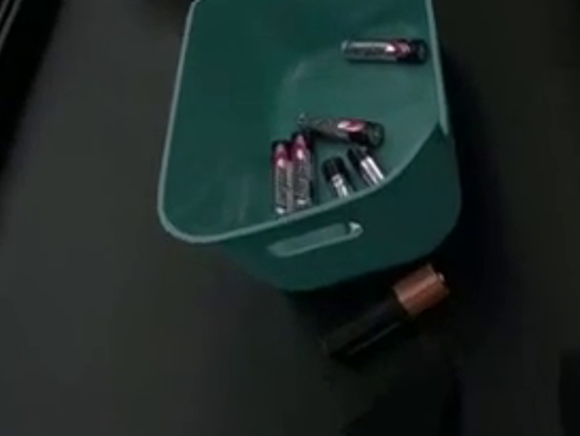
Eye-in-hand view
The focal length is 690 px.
(1) Which of the point at (158, 258) and the point at (37, 196) is the camera farther from?
Solution: point at (37, 196)
(2) Where along the depth axis is the point at (493, 328), counting from the camera? Measure in mm. Roughly is fine. Leave out the unit.
Solution: 233
(3) need distance the point at (534, 141) to the point at (493, 328)
Measure in mm. Roughly is fine. Leave out the unit.
Solution: 82
(4) So which is further, the point at (181, 411) or the point at (432, 137)?
Solution: point at (181, 411)
(5) What's the depth to the point at (39, 198)? Measure in mm. Roughly is fine. Leave out the unit.
Solution: 421
(6) Work out how far the point at (534, 141) is from the camera's viewpoint. Measure in mm. Roughly is fine. Leave out the unit.
Solution: 267
